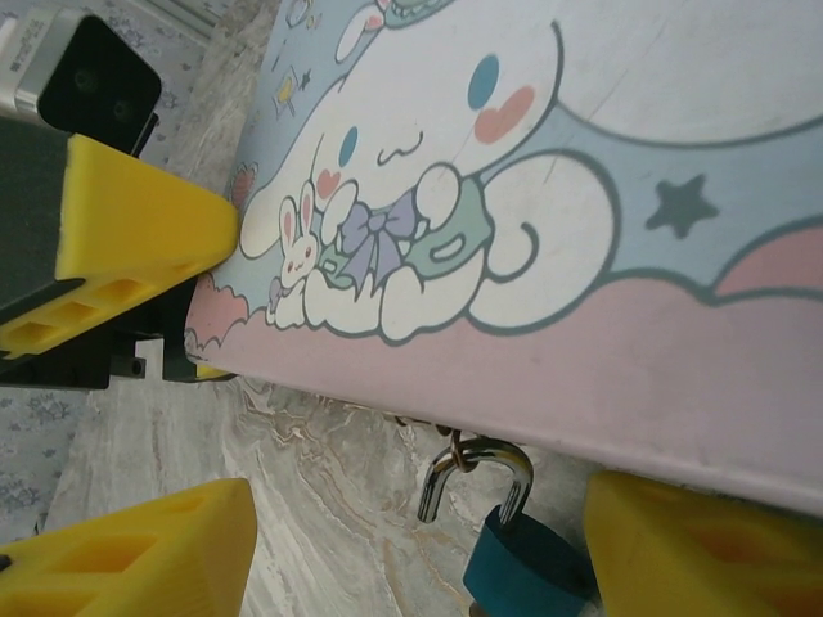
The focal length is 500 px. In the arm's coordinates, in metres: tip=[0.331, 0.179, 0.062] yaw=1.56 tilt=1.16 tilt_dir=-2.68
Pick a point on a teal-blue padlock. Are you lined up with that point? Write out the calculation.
Teal-blue padlock: pixel (521, 568)
Going straight down, the gripper lands at: (504, 509)
Error right in the picture ≈ 0.005 m
Error up in the picture ≈ -0.012 m
Picture right, in the arm's axes = (cos(yaw), sin(yaw)) = (cos(1.56), sin(1.56)) = (0.011, 1.000)
Picture up, in the arm's axes = (-sin(yaw), cos(yaw)) = (-1.000, 0.011)
Move = error right × picture right + error up × picture up = 0.005 × (0.011, 1.000) + (-0.012) × (-1.000, 0.011) = (0.012, 0.005) m
New position = tip + move = (0.331, 0.179) + (0.012, 0.005) = (0.343, 0.184) m
Length of the move = √(0.012² + 0.005²) = 0.013 m
Lined up (within 0.02 m)? 0.013 < 0.02, so yes
